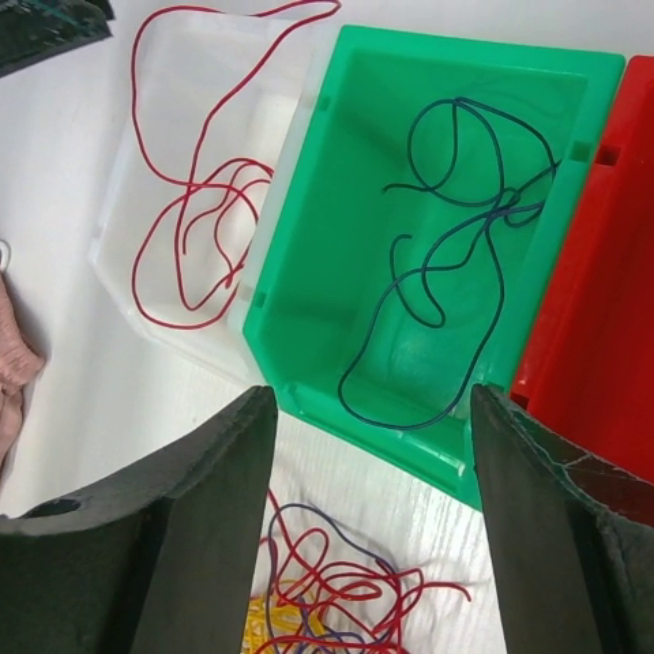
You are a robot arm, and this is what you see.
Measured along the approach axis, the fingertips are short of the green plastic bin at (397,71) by 16 centimetres.
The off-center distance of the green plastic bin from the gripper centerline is 1 centimetre right.
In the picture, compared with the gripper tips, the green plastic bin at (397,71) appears higher.
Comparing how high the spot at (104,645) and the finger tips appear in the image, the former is lower.
